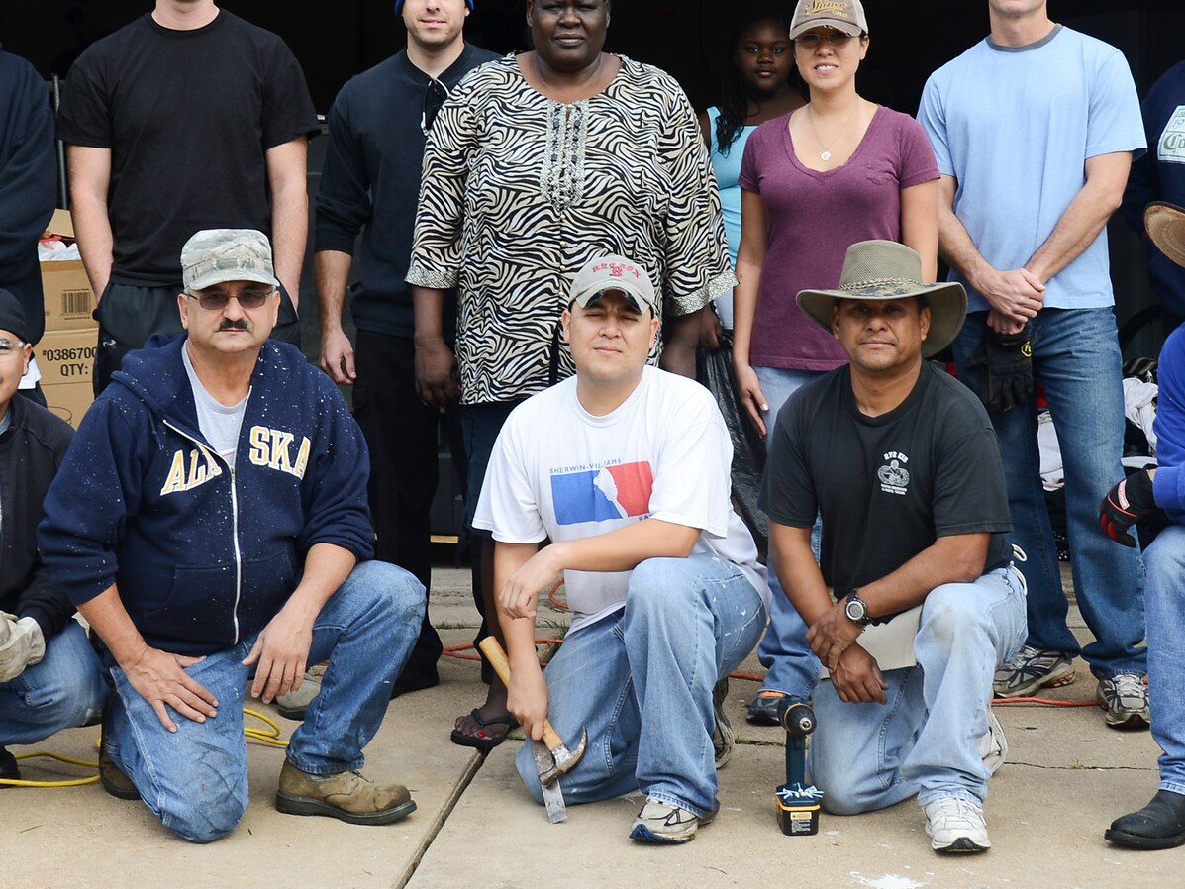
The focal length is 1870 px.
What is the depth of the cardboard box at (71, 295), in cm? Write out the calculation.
Edges: (43, 261), (43, 340)
Physical size ≈ 28.7 cm
Size in pixels = 340 − 261 = 79 px
Distance from the camera = focal length × physical size ÷ size in pixels = 1870 × 28.7 ÷ 79 = 679.4 cm
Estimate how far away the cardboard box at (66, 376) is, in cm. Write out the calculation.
Edges: (80, 327), (75, 429)
Physical size ≈ 37.0 cm
Size in pixels = √((80 − 75)² + (429 − 327)²) = 102 px
Distance from the camera = focal length × physical size ÷ size in pixels = 1870 × 37.0 ÷ 102 = 678.3 cm
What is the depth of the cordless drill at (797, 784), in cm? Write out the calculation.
Edges: (798, 700), (798, 834)
Physical size ≈ 27.8 cm
Size in pixels = 834 − 700 = 134 px
Distance from the camera = focal length × physical size ÷ size in pixels = 1870 × 27.8 ÷ 134 = 388.0 cm
